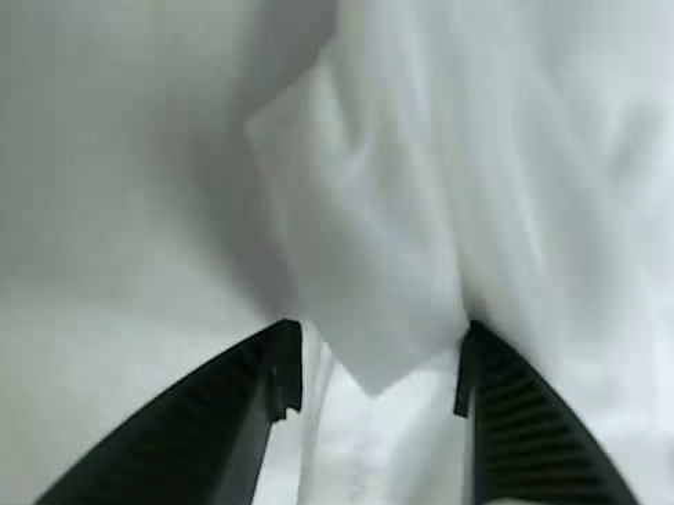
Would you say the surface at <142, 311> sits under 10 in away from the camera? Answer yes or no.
Yes
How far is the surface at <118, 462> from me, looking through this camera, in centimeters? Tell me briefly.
In camera coordinates, the surface at <118, 462> has a depth of 9.1 cm.
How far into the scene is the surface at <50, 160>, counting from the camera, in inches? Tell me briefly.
Looking through the camera, the surface at <50, 160> is about 4.2 in away.
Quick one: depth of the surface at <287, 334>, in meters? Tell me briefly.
The surface at <287, 334> lies at roughly 0.126 m from the camera.
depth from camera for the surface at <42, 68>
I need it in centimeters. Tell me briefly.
The depth of the surface at <42, 68> is 9.9 cm.
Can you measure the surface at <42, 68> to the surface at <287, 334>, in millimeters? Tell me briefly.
Measured point to point, the surface at <42, 68> and the surface at <287, 334> are 65 mm apart.
